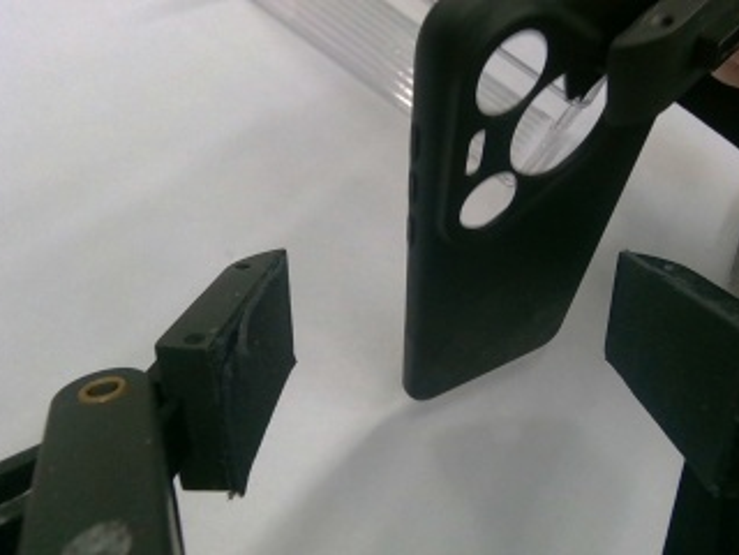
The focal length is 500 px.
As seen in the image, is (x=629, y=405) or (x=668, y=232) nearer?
(x=629, y=405)

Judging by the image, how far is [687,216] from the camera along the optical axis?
36.5cm

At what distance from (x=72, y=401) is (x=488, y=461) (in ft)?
0.648

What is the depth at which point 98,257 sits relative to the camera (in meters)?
0.226

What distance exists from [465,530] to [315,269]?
138mm

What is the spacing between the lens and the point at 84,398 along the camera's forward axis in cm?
6.9

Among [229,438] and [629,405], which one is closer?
[229,438]

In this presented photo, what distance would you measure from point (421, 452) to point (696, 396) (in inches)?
6.22

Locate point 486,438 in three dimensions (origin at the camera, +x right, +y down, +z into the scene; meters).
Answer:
(0.055, 0.076, 0.234)

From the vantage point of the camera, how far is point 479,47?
0.319 feet

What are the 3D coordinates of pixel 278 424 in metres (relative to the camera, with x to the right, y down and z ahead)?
(-0.038, 0.061, 0.212)

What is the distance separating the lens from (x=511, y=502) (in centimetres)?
22.2

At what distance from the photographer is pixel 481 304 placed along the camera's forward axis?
17.0cm

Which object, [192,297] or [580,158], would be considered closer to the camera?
[580,158]

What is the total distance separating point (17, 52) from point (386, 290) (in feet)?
0.746

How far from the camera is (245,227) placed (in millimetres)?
254

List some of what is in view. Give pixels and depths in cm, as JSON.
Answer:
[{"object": "case", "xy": [511, 232], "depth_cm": 14.8}]

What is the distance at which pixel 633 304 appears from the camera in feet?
0.322
